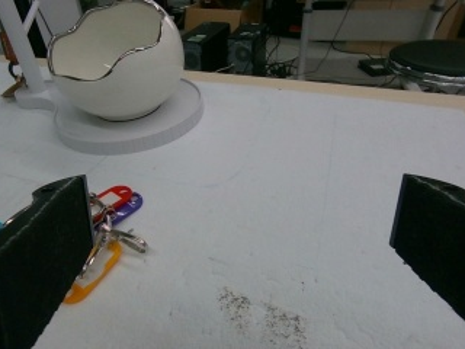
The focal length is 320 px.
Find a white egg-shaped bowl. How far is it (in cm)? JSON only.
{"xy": [118, 37], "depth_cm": 35.3}
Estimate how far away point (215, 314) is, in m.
0.175
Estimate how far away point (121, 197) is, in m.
0.245
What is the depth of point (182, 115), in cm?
33.0
